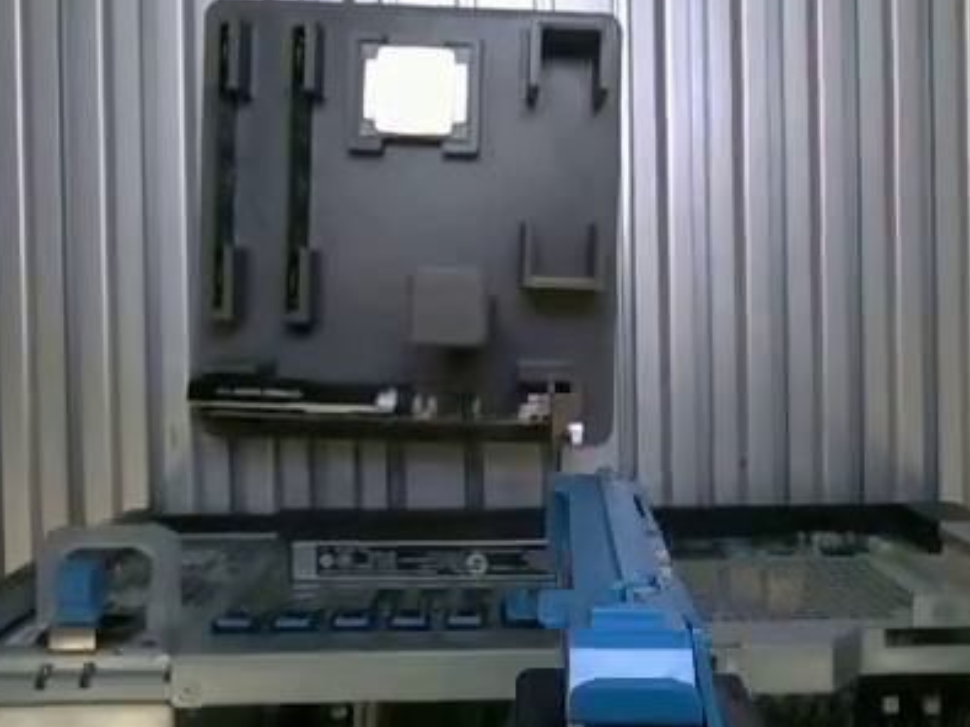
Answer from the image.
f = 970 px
holder (x, y) = (485, 195)
pixel of the chip = (413, 94)
